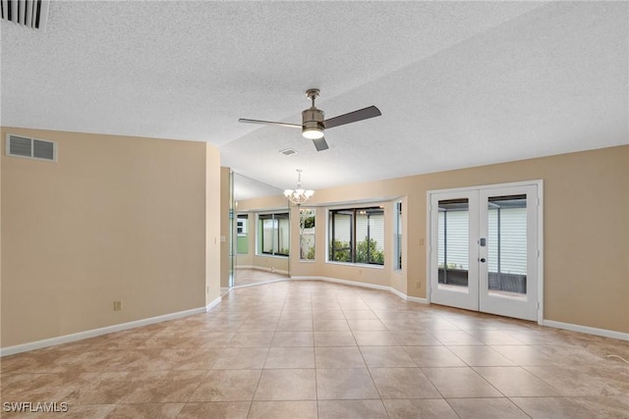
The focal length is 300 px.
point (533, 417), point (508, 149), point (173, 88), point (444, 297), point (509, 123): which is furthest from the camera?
point (444, 297)

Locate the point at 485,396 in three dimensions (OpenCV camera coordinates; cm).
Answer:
(152, 168, 266)

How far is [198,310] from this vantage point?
5.10m

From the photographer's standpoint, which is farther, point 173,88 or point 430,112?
point 430,112

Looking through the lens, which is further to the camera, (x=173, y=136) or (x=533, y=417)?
(x=173, y=136)

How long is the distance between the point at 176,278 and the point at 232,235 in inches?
97.1

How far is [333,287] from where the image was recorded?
7.56 m

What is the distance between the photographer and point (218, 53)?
2457 mm

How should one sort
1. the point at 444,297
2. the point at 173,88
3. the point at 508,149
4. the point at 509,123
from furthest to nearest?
the point at 444,297 → the point at 508,149 → the point at 509,123 → the point at 173,88

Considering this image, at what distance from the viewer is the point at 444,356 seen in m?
3.47

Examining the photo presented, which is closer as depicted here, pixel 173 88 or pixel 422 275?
pixel 173 88

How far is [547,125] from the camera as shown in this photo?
379 cm

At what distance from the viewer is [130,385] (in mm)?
2824

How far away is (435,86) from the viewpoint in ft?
10.9

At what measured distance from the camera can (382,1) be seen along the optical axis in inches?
76.7

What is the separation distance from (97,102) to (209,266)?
3105 millimetres

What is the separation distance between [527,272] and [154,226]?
5.95m

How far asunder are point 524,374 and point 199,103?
15.0ft

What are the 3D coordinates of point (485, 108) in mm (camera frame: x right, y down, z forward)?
(2068, -1227, 3613)

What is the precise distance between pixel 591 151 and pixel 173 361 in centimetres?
611

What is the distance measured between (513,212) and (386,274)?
317 cm

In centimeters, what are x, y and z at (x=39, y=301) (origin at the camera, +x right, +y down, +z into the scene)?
(-339, 114, 368)

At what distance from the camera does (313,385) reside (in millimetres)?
2842
